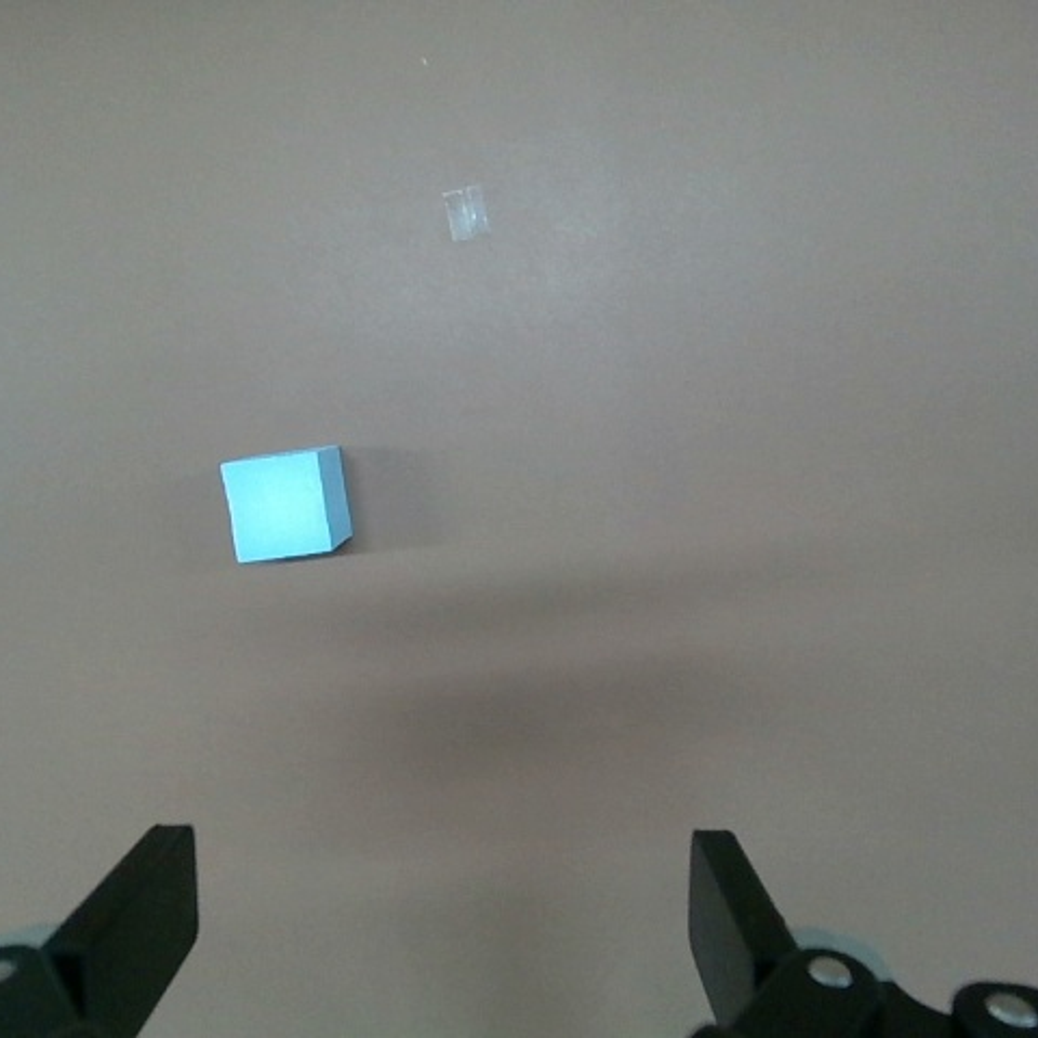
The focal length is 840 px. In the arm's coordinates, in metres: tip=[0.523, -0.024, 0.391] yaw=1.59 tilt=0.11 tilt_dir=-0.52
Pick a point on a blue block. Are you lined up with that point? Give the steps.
Blue block: at (288, 498)
Going straight down, the gripper lands at: (519, 511)
Gap right in the image ≈ -0.134 m
Gap up in the image ≈ 0.020 m
Image right, in the arm's axes = (cos(yaw), sin(yaw)) = (cos(1.59), sin(1.59)) = (-0.019, 1.000)
Image up, in the arm's axes = (-sin(yaw), cos(yaw)) = (-1.000, -0.019)
Move = gap right × image right + gap up × image up = -0.134 × (-0.019, 1.000) + 0.020 × (-1.000, -0.019) = (-0.017, -0.134) m
New position = tip + move = (0.523, -0.024) + (-0.017, -0.134) = (0.506, -0.158) m
Distance to move = √((-0.017)² + (-0.134)²) = 0.135 m
Lined up (within 0.02 m)? 0.135 ≥ 0.02, so no
